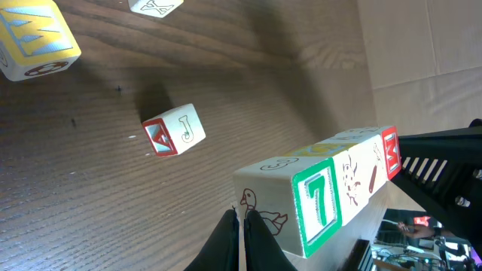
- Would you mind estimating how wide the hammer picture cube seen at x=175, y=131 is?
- 41 millimetres
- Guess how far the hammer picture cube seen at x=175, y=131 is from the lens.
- 175 millimetres
